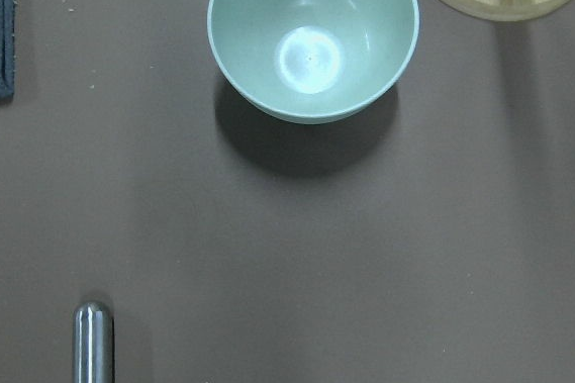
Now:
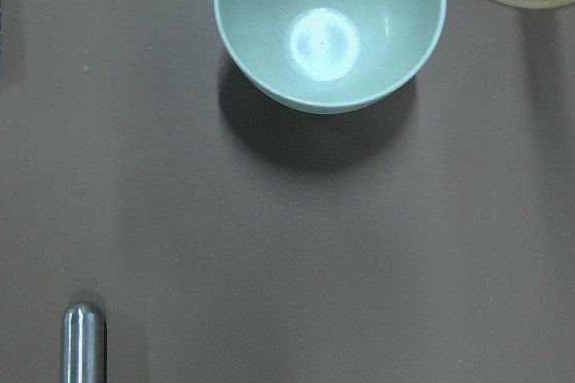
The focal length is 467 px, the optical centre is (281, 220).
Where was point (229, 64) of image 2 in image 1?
[223, 80]
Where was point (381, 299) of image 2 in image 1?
[368, 295]
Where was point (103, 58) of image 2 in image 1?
[109, 77]
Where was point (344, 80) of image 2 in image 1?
[330, 92]
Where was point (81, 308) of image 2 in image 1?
[90, 306]
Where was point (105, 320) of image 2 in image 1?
[113, 318]
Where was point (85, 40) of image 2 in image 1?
[92, 61]
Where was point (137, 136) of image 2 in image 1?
[141, 148]
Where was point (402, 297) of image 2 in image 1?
[388, 292]
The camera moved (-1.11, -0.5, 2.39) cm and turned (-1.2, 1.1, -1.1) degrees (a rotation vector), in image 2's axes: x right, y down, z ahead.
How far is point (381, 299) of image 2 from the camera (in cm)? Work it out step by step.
In image 1: (368, 295)
Lens distortion: small
Corrected for the turn = (368, 295) rotated by (1.2, -1.1, 1.1) degrees = (357, 286)
Shift in x = 357 - 381 = -24 px
Pixels from centre = 357 - 281 = 76 px
Depth = (focal length * move right - pixels from centre * move ahead) / shift = (467 * (-1.11) - 76 * 2.39) / (-24) = (-518.37 - 181.64) / (-24) = -700.01 / (-24) = 29.2 cm
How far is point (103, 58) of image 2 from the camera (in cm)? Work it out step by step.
In image 1: (109, 77)
Lens distortion: small
Corrected for the turn = (109, 77) rotated by (1.2, -1.1, 1.1) degrees = (100, 62)
Shift in y = 62 - 58 = 4 px, too small to triangulate
Depth ≈ 32.5 cm
